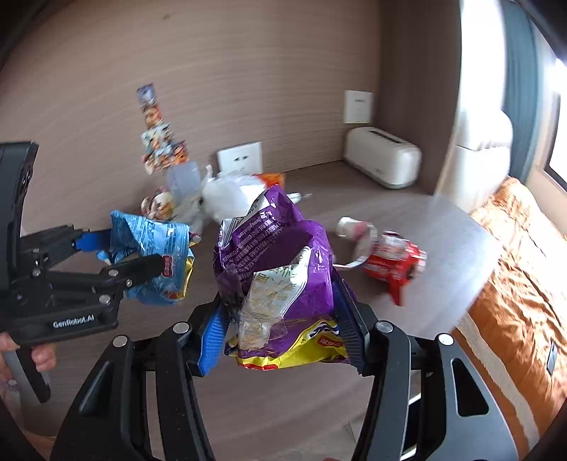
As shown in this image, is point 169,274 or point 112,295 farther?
point 169,274

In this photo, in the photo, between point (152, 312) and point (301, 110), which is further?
point (301, 110)

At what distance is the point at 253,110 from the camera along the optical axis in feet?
1.174

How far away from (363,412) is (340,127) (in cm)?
53.0

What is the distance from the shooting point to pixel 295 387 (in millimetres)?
168

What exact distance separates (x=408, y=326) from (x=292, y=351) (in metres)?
0.172

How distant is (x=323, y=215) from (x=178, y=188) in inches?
10.71

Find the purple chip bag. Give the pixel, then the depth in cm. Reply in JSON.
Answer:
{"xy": [273, 255], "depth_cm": 8.9}

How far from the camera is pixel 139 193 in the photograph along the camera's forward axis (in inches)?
13.72

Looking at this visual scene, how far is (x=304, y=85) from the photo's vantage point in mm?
363

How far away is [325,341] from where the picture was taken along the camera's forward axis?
117 millimetres

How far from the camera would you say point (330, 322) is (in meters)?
0.105

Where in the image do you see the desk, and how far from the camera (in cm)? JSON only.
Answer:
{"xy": [425, 227], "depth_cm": 33.1}

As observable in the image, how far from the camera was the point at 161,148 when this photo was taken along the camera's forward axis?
0.322m

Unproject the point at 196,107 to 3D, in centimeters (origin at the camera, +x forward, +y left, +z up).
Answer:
(30.9, 14.7, 21.5)

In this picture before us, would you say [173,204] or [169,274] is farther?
[173,204]

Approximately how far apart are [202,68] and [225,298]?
1.194 feet

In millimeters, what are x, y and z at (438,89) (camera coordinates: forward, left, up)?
(285, -321, 294)

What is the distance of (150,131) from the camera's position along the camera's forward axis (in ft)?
0.964
